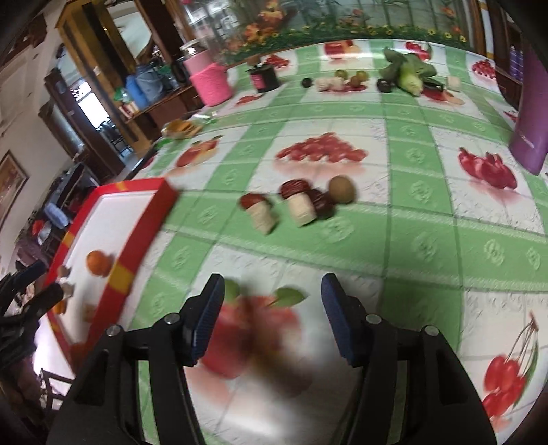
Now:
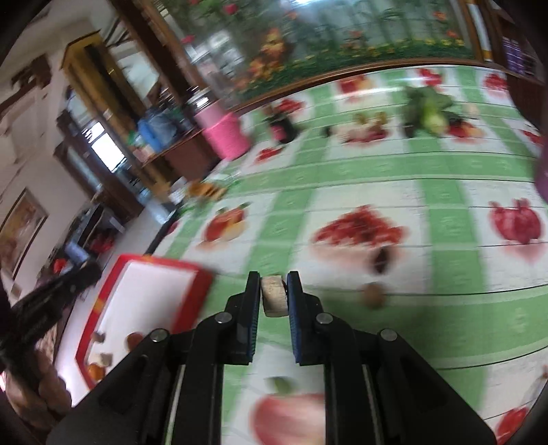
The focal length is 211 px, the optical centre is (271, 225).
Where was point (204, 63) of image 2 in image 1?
[202, 27]
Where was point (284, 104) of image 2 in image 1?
[271, 61]
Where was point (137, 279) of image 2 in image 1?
[107, 209]
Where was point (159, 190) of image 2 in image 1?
[140, 148]
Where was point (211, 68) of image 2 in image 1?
[208, 33]
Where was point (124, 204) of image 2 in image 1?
[105, 162]
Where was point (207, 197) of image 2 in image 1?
[183, 134]
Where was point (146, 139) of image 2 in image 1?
[133, 95]
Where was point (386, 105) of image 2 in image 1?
[370, 69]
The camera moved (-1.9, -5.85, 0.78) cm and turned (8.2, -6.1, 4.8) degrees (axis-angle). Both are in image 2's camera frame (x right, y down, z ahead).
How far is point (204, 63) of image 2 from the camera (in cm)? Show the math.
In image 1: (202, 27)
Lens distortion: too large to triangulate
Depth ≈ 105.6 cm
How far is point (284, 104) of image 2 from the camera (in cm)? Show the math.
In image 1: (271, 61)
Lens distortion: too large to triangulate
Depth ≈ 49.3 cm
